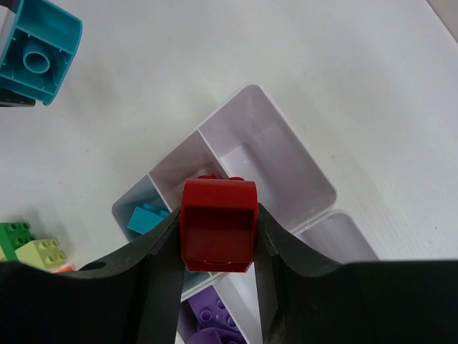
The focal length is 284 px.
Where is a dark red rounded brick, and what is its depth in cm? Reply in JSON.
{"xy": [218, 215], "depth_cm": 12.0}
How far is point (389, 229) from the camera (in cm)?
29.4
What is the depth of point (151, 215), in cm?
23.6
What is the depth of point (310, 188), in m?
0.200
